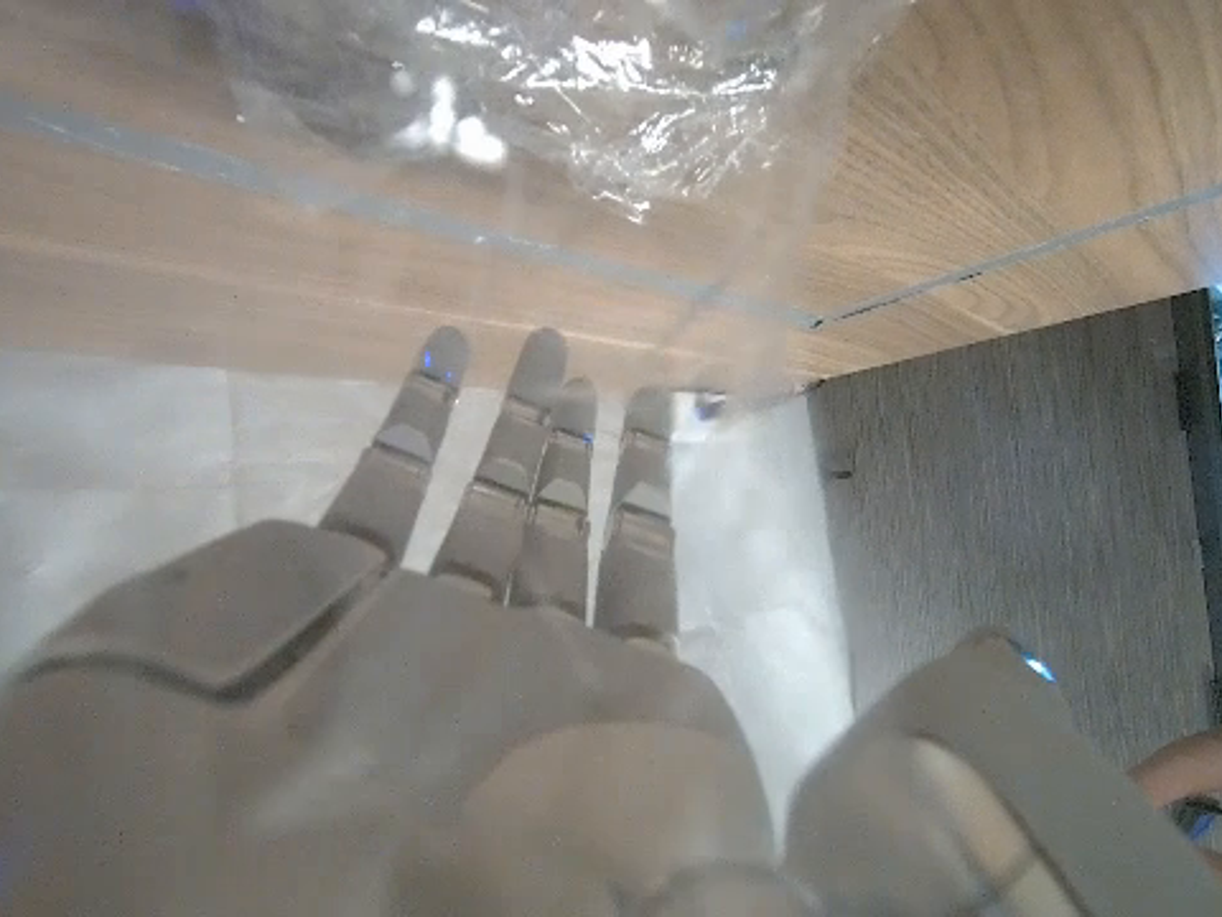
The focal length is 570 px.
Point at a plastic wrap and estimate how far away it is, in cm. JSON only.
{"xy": [642, 90], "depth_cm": 16.9}
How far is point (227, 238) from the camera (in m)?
0.234
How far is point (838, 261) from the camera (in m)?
0.312
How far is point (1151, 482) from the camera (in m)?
1.311
